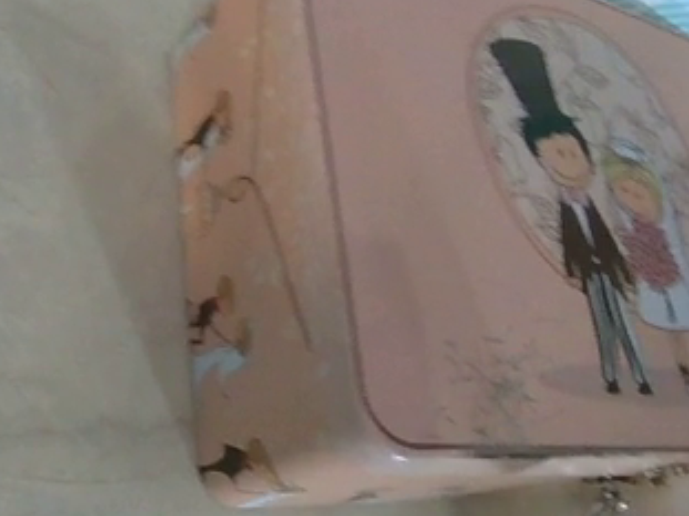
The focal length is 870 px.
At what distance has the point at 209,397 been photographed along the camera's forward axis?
26.4 cm

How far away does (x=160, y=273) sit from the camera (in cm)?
28.3

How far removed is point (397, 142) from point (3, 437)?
136mm

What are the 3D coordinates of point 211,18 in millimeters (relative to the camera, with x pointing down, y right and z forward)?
(-83, -46, 298)

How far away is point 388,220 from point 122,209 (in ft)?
0.33

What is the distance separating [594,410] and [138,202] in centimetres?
15.7

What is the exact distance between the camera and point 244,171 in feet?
0.85

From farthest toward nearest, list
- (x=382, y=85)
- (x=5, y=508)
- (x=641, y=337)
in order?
(x=641, y=337) → (x=382, y=85) → (x=5, y=508)

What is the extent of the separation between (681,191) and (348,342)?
174mm

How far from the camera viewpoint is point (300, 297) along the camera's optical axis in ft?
0.74

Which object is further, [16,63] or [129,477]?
[16,63]

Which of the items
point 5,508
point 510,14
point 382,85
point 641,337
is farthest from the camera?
point 510,14

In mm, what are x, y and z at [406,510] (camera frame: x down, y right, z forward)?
(88, 21, 307)

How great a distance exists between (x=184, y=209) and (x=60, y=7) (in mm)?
85

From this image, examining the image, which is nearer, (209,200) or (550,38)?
(209,200)

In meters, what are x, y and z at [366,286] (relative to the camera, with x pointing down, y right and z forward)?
(0.007, 0.005, 0.217)

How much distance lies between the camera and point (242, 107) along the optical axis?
0.877ft

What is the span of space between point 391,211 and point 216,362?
75mm

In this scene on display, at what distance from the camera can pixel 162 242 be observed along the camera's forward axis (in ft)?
0.95

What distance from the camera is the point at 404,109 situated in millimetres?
251

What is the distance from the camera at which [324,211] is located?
0.22m

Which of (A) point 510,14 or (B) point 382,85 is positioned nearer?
(B) point 382,85

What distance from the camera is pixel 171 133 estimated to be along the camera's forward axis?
1.009 ft
